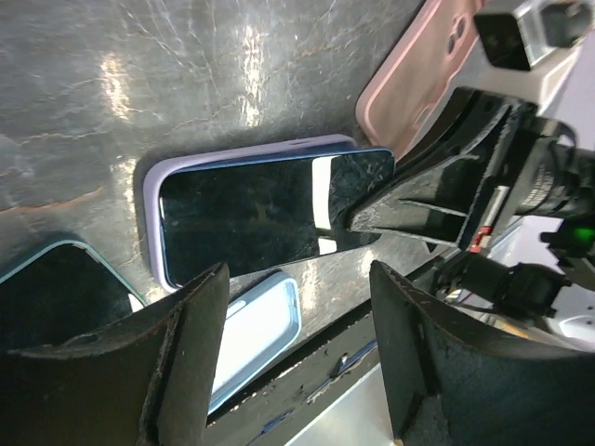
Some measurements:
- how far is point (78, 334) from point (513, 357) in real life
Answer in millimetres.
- Approximately 191 mm.
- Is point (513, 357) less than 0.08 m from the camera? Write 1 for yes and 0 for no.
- 1
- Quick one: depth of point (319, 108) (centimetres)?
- Approximately 23.8 cm.
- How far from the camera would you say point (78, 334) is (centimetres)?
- The camera is 17.6 cm from point (78, 334).
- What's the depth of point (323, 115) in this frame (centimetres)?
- Approximately 24.3 cm.
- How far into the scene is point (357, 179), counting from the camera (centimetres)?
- Looks like 23.0 cm.
